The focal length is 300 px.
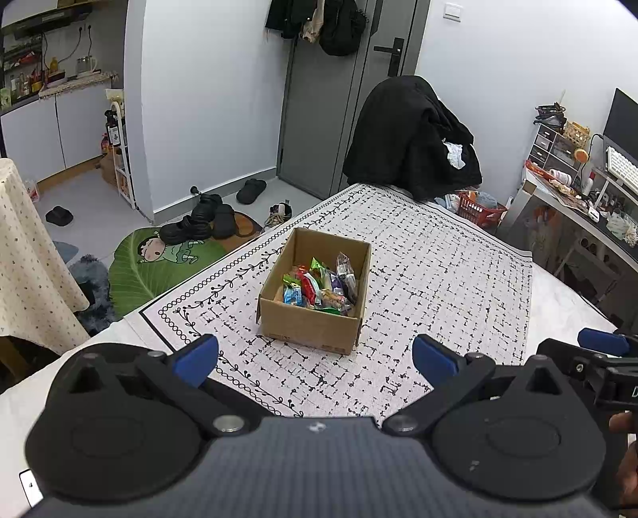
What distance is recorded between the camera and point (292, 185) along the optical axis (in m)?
1.918

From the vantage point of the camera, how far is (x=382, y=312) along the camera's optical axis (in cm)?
54.8

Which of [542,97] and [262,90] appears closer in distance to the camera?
[542,97]

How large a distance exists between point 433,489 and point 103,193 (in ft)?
7.038

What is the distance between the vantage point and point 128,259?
1156mm

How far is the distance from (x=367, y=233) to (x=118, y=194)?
1.660 meters

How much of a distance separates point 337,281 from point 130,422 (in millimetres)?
490

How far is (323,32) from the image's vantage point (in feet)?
3.739

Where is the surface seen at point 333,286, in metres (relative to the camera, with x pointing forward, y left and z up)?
(0.532, -0.030, -0.037)

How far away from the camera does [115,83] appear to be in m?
1.585

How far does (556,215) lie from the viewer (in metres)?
0.867

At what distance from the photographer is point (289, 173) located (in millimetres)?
1904

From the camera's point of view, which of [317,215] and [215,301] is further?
[317,215]

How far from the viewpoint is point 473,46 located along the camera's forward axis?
2.855ft

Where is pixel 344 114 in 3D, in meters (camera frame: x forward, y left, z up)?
(1.454, -0.151, 0.818)

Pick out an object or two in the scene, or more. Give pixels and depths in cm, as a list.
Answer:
- brown cardboard box (311, 329): 43.6 cm
- table (558, 303): 62.5 cm
- green mat (160, 263): 117.5 cm

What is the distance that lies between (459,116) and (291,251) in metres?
1.064

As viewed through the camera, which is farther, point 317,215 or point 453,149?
point 453,149
